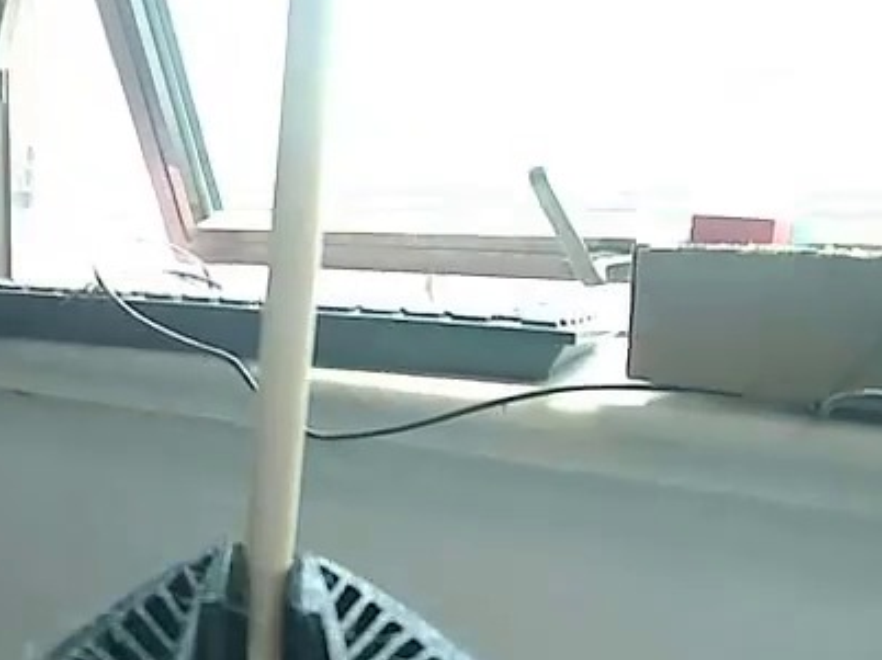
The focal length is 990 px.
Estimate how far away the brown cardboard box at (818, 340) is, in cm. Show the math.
True size ≈ 5.1 cm
Endpoints: (816, 399), (822, 250)
Size in pixels = √((822 - 816)² + (399 - 250)²) = 149 px
Depth = focal length × true size / size in pixels = 990 × 5.1 / 149 = 33.9 cm
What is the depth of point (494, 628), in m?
0.441
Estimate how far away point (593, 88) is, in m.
0.738
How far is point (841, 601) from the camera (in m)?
0.365
